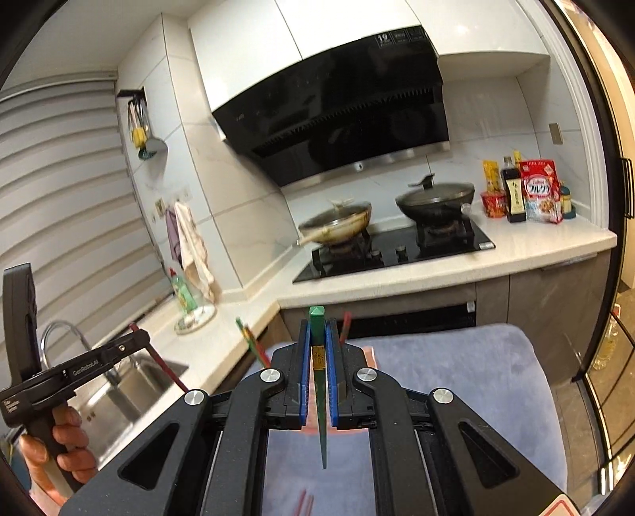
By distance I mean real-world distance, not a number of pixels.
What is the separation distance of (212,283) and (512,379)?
104.8 centimetres

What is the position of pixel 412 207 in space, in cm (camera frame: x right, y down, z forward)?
(33.0, -20.9, 80.8)

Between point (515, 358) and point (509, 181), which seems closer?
point (515, 358)

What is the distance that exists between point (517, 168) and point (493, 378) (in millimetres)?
835

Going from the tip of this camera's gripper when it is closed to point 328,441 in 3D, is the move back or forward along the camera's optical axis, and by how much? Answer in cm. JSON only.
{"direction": "forward", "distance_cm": 23.1}

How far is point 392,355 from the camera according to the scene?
0.518 metres

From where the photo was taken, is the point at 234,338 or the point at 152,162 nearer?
the point at 234,338

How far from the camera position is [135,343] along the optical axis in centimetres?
17.6

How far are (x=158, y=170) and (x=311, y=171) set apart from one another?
2.390 feet

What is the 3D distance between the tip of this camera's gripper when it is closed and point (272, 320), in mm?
759

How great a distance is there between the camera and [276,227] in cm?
123.3

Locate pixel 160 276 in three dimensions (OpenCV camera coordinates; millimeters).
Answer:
(-790, 49, 1047)

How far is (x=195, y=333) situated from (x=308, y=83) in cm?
100.6

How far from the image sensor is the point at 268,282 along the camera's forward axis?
3.494 feet

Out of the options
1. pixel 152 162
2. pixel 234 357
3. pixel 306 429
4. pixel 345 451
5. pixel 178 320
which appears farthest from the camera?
pixel 178 320

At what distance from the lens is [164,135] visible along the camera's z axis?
759 mm

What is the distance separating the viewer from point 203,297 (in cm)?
103.0

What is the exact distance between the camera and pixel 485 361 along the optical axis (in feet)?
1.266

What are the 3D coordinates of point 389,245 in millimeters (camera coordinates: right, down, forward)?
(290, -86, 989)

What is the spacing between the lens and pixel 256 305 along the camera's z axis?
887 mm

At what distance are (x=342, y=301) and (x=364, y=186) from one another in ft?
2.202

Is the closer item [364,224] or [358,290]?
[358,290]

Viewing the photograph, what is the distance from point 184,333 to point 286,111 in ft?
3.119

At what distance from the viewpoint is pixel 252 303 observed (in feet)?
3.011

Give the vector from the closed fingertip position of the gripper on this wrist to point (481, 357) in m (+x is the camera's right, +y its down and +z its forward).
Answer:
(0.333, 0.150, 0.272)

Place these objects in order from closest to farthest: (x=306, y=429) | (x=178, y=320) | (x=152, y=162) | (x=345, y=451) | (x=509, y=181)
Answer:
1. (x=345, y=451)
2. (x=306, y=429)
3. (x=509, y=181)
4. (x=152, y=162)
5. (x=178, y=320)

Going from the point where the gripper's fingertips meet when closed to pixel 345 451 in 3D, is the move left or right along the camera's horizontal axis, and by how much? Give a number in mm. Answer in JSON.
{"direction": "right", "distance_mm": 44}
